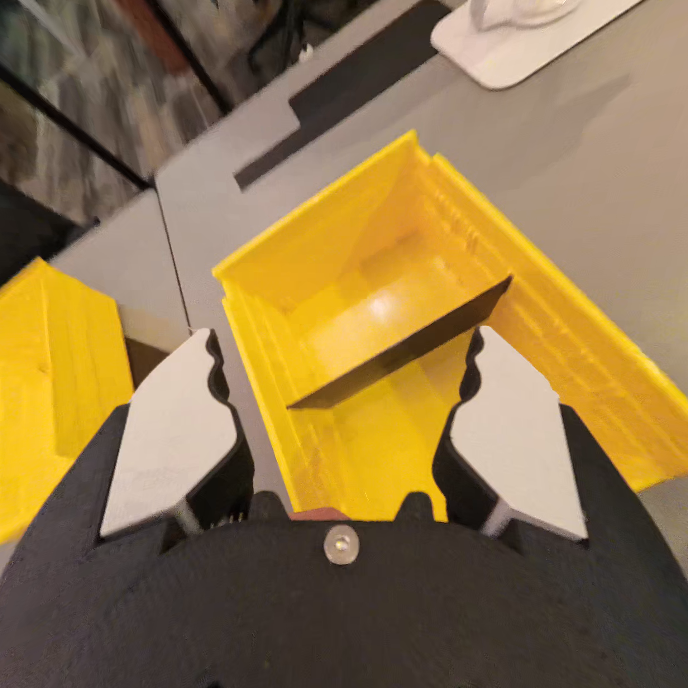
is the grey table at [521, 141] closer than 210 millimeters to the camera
Nope
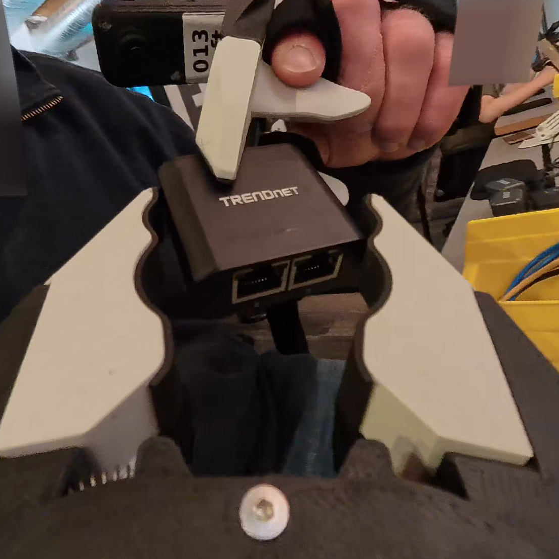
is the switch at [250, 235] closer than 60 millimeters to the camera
Nope
